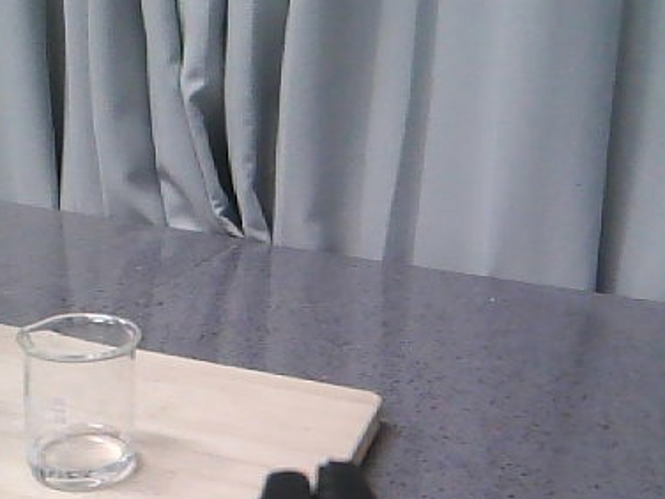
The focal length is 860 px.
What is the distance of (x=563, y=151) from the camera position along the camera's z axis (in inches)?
28.40

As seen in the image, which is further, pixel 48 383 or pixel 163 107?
pixel 163 107

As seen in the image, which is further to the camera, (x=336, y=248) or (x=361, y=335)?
(x=336, y=248)

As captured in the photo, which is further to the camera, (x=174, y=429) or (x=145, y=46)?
(x=145, y=46)

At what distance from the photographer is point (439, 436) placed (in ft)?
1.52

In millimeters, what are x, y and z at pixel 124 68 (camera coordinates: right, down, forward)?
(-194, -169, 817)

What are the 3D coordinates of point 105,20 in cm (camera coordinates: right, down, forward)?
(-20.6, -20.7, 79.8)

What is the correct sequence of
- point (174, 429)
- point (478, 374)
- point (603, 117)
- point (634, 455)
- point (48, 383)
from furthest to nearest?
point (603, 117) > point (478, 374) > point (634, 455) > point (174, 429) > point (48, 383)

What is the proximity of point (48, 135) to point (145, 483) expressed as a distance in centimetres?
59.6

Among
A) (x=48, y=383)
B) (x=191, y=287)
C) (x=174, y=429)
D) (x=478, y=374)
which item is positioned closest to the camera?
(x=48, y=383)

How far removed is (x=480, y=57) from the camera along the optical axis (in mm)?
733

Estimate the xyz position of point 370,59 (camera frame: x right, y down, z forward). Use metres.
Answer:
(0.033, -0.167, 0.775)

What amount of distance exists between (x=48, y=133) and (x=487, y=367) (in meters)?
0.53

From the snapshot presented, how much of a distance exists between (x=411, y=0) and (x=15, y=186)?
1.449ft

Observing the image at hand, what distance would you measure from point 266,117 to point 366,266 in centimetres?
16.4

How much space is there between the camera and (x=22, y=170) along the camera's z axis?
2.904 feet

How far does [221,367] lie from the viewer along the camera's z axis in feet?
1.59

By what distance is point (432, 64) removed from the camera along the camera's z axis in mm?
760

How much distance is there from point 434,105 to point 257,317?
266 mm

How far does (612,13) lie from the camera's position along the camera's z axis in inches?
27.51

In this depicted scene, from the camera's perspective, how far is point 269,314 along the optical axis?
0.63 meters

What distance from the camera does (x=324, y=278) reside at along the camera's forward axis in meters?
0.72

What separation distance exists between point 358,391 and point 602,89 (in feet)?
1.25
